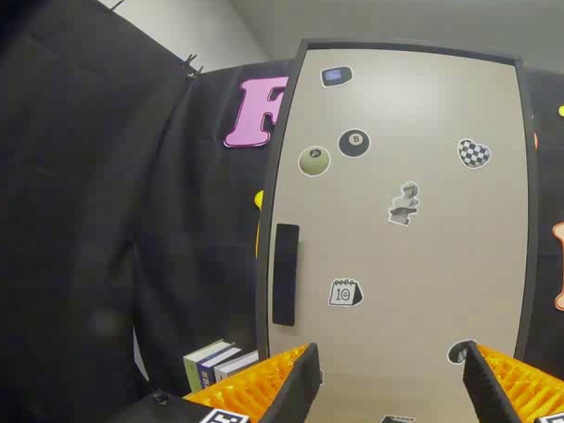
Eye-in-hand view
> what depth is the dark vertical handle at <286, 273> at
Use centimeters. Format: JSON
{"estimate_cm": 37.8}
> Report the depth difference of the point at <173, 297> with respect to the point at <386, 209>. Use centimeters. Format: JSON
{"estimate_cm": 58.2}
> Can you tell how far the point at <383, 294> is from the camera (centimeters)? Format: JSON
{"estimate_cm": 34.9}
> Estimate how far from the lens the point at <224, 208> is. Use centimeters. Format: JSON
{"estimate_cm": 95.1}
